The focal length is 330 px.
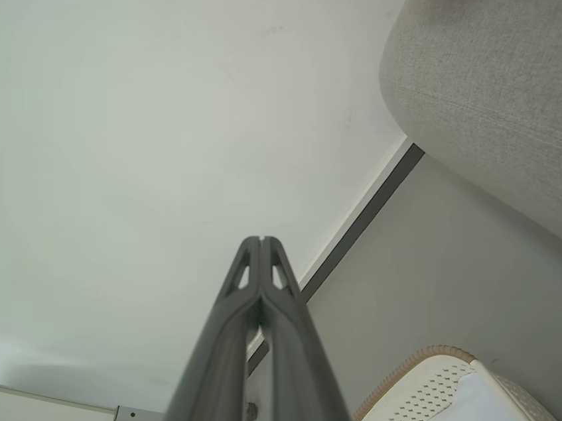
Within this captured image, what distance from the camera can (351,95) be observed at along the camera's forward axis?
0.69 metres

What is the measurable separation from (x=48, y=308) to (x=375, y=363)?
842 millimetres

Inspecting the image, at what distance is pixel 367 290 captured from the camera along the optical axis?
0.76 m

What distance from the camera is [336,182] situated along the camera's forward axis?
0.78 metres

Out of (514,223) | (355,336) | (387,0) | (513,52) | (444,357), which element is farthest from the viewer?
(355,336)

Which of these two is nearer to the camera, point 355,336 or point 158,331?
point 355,336

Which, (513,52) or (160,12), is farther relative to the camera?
(160,12)

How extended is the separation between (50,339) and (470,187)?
3.728ft

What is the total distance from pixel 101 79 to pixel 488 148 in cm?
63.2

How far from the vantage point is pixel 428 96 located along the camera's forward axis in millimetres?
325

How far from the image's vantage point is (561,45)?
0.20m

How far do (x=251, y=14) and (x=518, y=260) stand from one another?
0.60 metres

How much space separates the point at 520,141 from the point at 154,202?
2.224 feet

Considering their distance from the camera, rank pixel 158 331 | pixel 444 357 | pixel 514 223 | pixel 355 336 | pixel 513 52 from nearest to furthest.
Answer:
pixel 513 52 < pixel 444 357 < pixel 514 223 < pixel 355 336 < pixel 158 331

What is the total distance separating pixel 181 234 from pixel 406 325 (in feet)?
1.76

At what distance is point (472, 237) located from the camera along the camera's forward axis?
23.18 inches

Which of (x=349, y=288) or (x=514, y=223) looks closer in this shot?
(x=514, y=223)

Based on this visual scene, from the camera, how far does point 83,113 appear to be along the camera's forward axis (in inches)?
24.38

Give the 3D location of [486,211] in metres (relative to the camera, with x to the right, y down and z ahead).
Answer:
(0.363, 0.001, 0.586)

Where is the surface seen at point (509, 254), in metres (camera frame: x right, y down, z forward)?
(0.362, 0.071, 0.519)

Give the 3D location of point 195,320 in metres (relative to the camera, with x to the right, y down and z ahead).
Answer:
(-0.252, 0.324, 0.929)

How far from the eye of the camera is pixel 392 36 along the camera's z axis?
1.329 ft

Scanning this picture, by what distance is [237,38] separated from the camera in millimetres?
603
